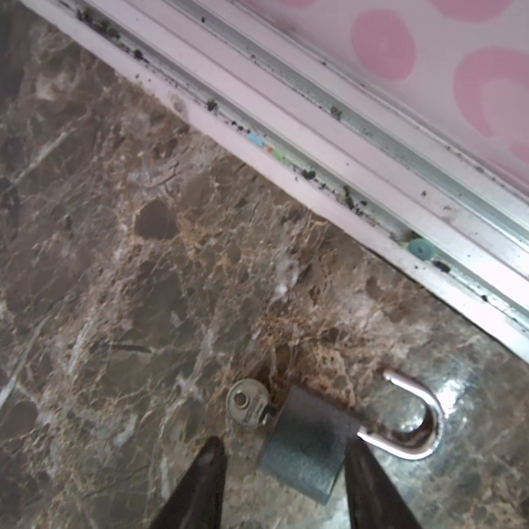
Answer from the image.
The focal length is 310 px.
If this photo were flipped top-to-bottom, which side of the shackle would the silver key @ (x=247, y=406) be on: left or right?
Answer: left
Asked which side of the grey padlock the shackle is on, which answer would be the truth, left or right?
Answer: right
